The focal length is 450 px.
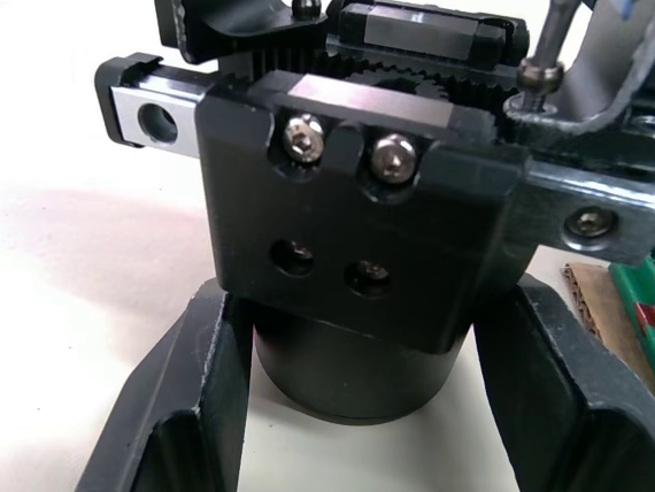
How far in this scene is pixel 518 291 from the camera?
0.238 feet

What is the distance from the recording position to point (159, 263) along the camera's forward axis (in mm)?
119

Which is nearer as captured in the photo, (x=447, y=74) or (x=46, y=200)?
(x=447, y=74)

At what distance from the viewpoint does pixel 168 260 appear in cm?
12.0

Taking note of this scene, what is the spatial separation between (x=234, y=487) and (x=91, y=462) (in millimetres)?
23

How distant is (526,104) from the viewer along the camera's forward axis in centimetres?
5.8

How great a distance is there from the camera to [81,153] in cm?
15.5

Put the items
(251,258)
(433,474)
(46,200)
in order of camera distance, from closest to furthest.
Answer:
(251,258), (433,474), (46,200)

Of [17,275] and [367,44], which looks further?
[17,275]

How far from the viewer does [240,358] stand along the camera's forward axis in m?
0.074

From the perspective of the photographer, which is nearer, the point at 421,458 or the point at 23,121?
the point at 421,458

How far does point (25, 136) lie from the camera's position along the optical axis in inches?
6.31

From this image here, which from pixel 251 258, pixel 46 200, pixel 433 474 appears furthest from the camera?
pixel 46 200

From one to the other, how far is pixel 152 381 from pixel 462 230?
4.5cm

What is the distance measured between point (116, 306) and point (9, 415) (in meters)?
0.030

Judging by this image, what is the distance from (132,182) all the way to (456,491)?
12.5cm

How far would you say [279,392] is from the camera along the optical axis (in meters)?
0.096

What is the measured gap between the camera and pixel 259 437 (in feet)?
0.290

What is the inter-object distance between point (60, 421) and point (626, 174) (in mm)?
103

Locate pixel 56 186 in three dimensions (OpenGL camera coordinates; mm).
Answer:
(-84, 18, -140)

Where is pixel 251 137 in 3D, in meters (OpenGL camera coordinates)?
(-0.009, 0.013, -0.053)

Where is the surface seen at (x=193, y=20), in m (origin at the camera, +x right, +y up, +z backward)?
(-0.019, 0.032, -0.063)

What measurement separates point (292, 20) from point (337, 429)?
0.250 ft
